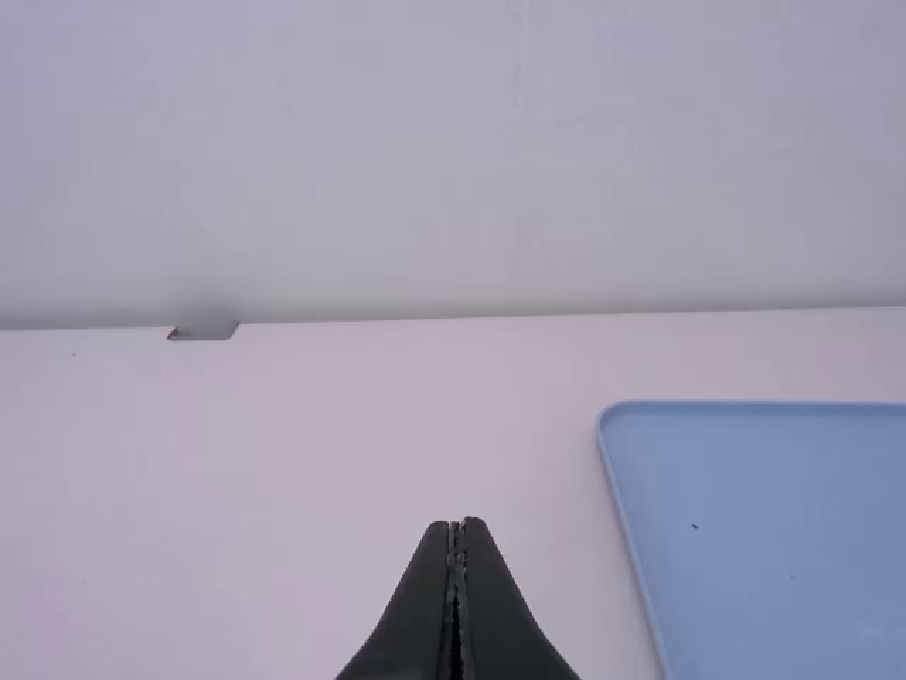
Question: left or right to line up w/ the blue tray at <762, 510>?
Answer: Right.

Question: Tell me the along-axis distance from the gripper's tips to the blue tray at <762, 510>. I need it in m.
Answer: About 0.200m.

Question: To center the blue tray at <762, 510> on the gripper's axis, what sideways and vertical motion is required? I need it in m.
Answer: 0.194m to the right, 0.174m down.

